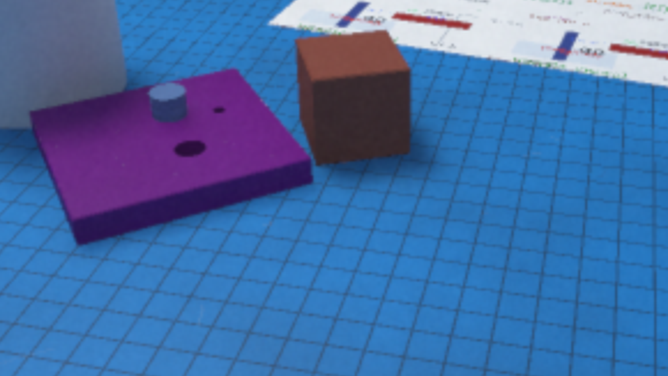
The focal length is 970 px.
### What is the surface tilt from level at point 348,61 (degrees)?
0 degrees.

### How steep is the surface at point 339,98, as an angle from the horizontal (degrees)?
90 degrees.

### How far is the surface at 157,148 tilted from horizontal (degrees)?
0 degrees.

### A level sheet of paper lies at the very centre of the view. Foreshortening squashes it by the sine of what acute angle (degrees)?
33 degrees.

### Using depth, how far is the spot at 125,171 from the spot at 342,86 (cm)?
8cm.

